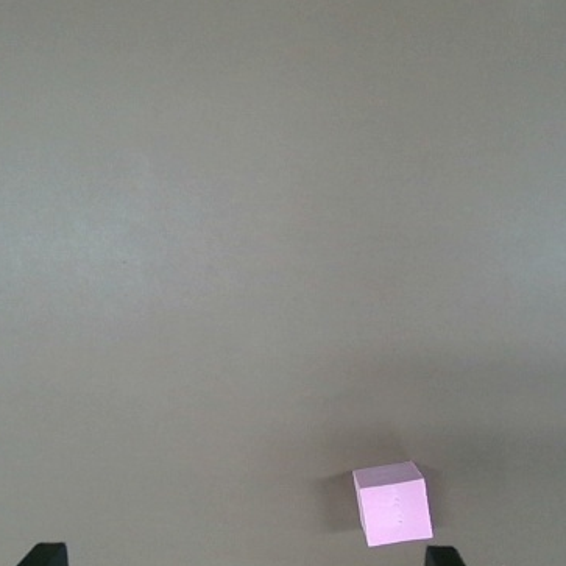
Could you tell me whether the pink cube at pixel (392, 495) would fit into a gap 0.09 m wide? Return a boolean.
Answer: True
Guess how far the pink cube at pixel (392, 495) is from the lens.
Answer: 0.577 m
